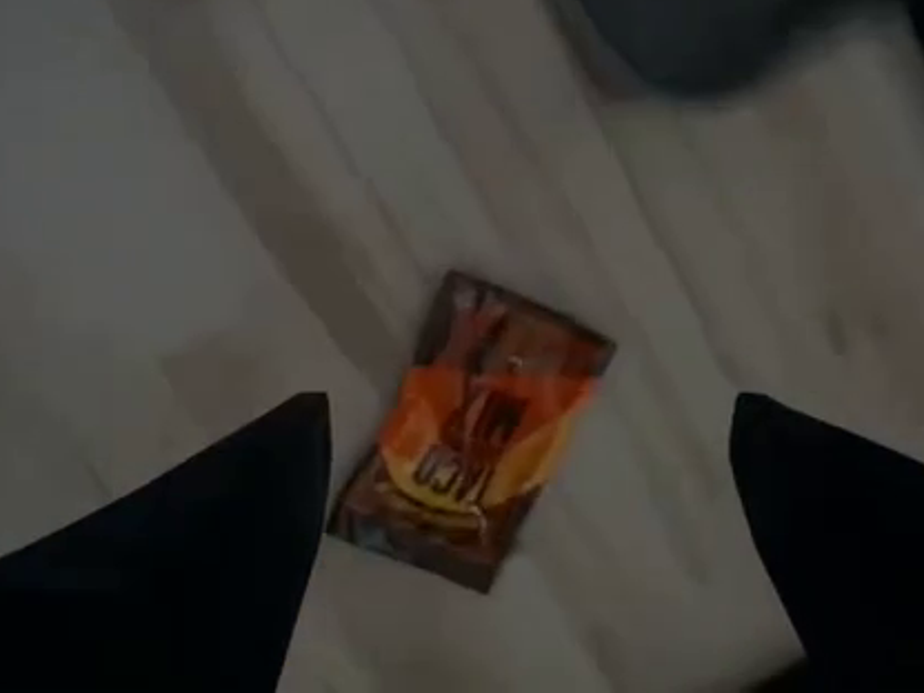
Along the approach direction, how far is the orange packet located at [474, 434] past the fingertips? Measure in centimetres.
roughly 16.2 centimetres
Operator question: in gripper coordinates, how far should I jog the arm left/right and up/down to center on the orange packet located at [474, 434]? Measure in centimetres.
left: 1.1 centimetres, down: 10.0 centimetres
